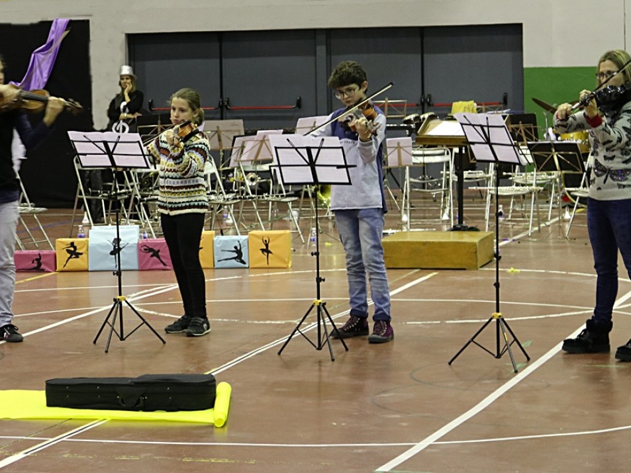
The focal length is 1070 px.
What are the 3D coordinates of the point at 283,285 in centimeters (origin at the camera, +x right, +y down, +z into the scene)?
(-28, 42, 910)

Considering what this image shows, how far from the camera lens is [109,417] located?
189 inches

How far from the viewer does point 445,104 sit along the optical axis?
19.3 metres

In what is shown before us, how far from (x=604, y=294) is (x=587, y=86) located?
13521mm

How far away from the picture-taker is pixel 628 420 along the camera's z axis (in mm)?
4600

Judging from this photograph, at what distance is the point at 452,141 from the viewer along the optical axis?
11.1 metres

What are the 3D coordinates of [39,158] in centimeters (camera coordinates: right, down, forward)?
(-495, -140, 1918)

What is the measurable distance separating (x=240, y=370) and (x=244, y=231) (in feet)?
26.8

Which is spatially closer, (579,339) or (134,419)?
(134,419)

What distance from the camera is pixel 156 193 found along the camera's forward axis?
13.2 m

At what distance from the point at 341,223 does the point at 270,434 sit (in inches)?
88.7

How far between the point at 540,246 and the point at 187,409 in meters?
7.43

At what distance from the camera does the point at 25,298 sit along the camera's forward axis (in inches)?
343

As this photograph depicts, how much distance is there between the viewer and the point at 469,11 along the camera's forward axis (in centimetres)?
1868

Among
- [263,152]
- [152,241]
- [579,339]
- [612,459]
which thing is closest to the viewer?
[612,459]

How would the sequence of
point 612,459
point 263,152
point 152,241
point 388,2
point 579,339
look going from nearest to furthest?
point 612,459, point 579,339, point 152,241, point 263,152, point 388,2

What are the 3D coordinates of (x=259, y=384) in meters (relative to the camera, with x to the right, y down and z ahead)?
(-0.28, 0.75, 5.42)

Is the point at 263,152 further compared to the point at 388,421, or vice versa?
the point at 263,152

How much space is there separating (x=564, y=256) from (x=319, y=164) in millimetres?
5174

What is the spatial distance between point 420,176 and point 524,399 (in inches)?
579

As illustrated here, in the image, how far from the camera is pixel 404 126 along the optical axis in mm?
11667

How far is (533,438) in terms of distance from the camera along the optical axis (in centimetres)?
434
